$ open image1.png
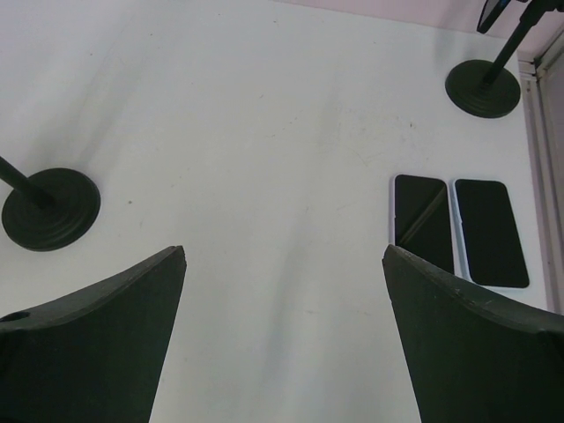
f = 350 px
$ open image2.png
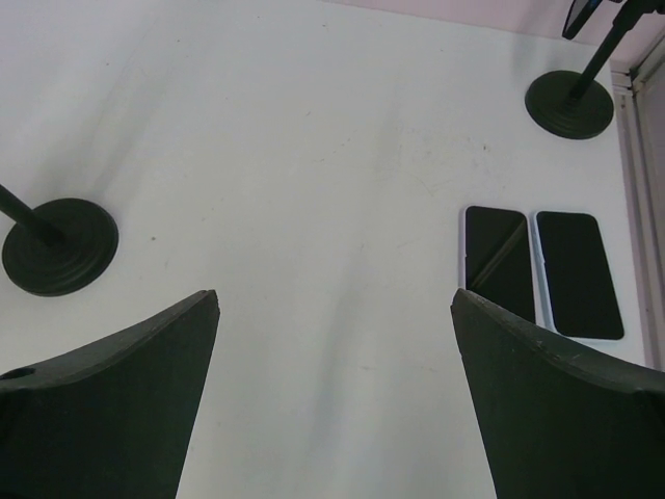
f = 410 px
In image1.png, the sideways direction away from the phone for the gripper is left.
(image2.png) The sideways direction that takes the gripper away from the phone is left.
